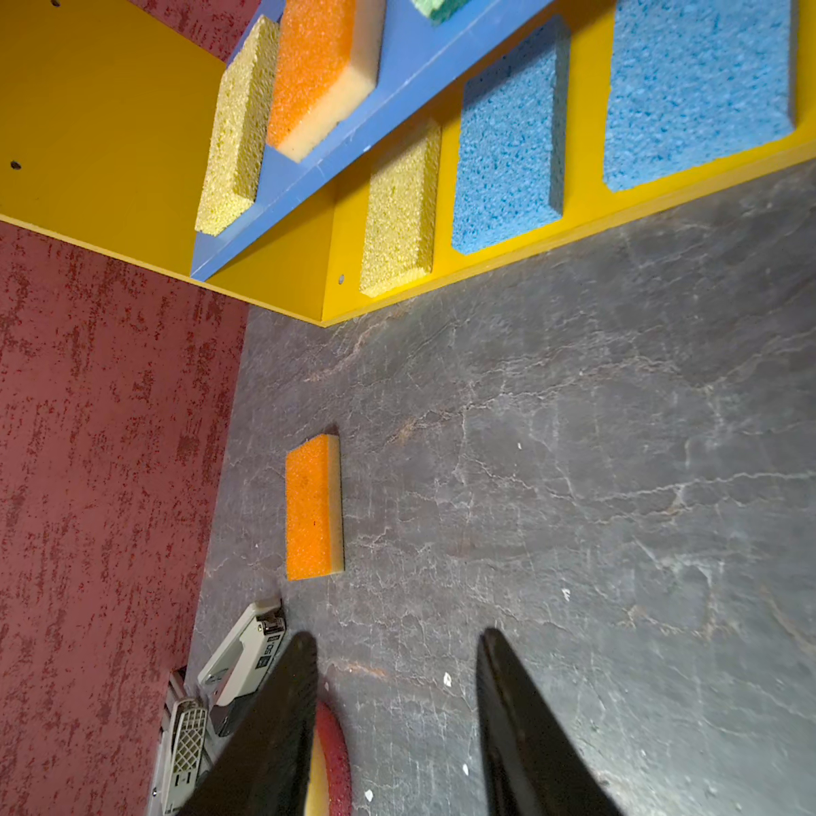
Prompt: In the wrist image, what vertical offset does the yellow sponge seen at [404, 182] have from the end effector's pointing axis?
Response: 2.7 in up in the wrist view.

Prompt: Lateral offset, tool tip to the yellow sponge seen at [404, 182]?
Response: My estimate is 0.4 in to the right.

Prompt: Would you say the orange sponge seen at [313, 525] is left or right of the gripper?
Response: My answer: left.

Prompt: remaining end effector advance to the yellow sponge seen at [404, 182]?
Response: The yellow sponge seen at [404, 182] is 13.6 in ahead.

Prompt: How far does the hand need to go straight ahead to be even with the orange sponge seen at [313, 525]?
Response: I'd say 10.2 in.

